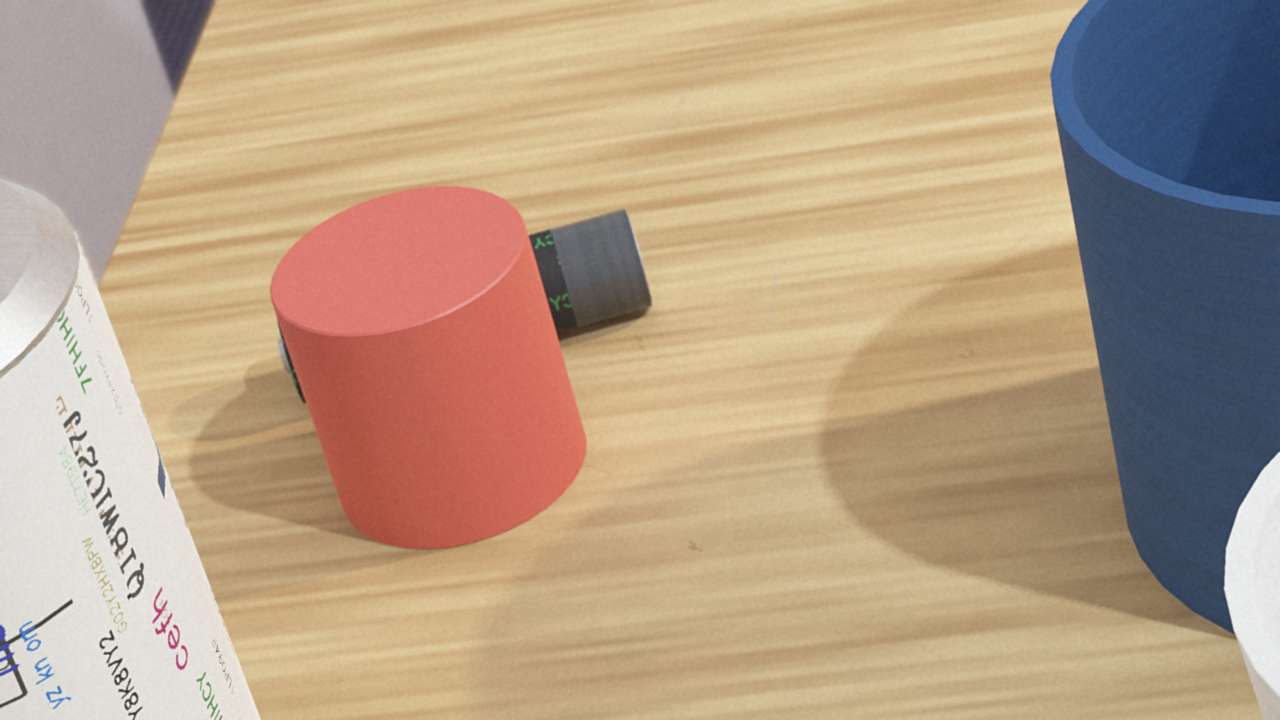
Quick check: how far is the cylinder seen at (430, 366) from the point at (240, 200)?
Roughly 14.4 centimetres in a straight line.
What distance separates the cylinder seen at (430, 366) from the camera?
Its depth is about 51.8 centimetres.
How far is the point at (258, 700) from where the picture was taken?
Roughly 51.6 centimetres.
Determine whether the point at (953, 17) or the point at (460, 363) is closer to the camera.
The point at (460, 363) sits closer.
